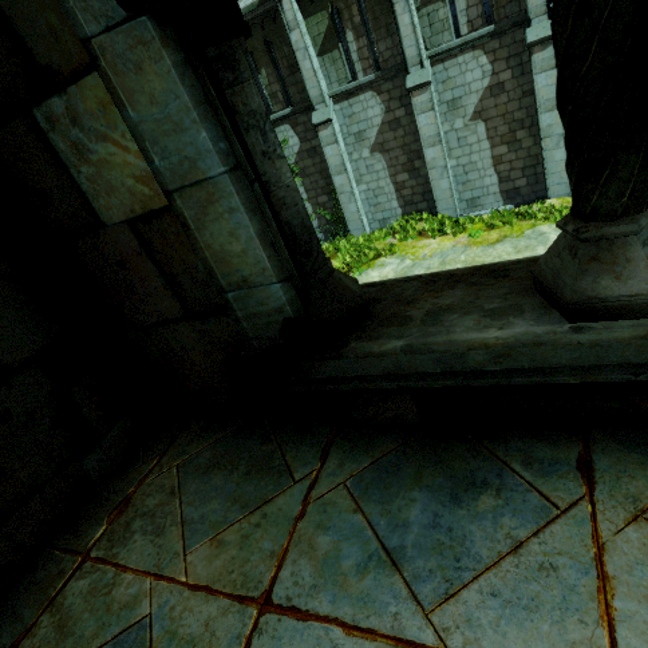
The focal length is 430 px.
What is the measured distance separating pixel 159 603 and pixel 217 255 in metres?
1.15

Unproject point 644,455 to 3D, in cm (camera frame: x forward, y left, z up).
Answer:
(122, -91, -37)

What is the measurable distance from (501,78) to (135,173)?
51.6 ft

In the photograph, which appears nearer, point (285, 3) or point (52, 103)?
point (52, 103)

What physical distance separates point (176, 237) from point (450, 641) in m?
1.42

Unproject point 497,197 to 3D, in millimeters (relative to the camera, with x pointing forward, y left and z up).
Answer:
(15556, -6334, 4646)

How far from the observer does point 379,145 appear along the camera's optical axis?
53.1 ft

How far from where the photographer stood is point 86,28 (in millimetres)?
1155

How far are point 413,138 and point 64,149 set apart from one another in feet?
52.6

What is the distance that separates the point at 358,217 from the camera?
17.5 meters

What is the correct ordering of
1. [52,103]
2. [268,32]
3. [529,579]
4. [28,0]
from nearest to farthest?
[529,579] → [28,0] → [52,103] → [268,32]

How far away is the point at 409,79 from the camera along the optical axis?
1426 centimetres

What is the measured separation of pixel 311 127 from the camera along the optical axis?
16.8 metres

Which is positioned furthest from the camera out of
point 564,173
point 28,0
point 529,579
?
point 564,173

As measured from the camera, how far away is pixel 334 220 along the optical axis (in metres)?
18.3

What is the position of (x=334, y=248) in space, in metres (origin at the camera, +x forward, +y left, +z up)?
(17.02, -0.40, 3.04)

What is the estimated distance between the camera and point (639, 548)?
1045mm

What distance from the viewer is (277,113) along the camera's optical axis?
16.9m

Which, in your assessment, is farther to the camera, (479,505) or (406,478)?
(406,478)

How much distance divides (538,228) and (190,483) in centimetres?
1360

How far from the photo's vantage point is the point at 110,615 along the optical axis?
1429mm

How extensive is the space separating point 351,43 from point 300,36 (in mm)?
1792

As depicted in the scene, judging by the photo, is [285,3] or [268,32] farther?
[268,32]
